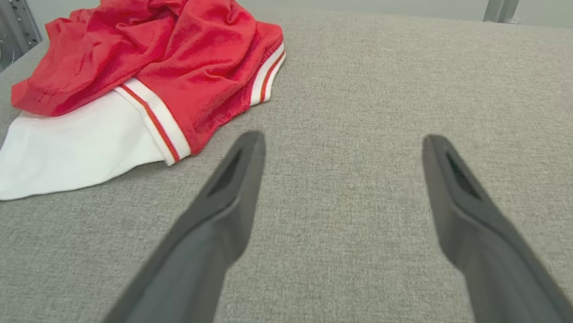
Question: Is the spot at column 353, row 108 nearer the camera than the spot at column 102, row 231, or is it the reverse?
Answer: spot at column 102, row 231

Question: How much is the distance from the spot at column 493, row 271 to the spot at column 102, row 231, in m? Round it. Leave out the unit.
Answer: 0.21

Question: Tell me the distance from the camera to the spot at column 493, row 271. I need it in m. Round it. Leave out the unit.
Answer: 0.07

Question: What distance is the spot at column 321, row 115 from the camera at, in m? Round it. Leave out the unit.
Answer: 0.28

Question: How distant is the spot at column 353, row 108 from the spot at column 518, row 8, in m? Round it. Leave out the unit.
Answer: 0.61

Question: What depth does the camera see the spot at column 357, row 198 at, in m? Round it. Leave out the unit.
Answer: 0.23

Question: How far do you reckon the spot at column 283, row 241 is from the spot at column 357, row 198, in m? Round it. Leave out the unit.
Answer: 0.05

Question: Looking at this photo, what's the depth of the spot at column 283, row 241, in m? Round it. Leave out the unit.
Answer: 0.22

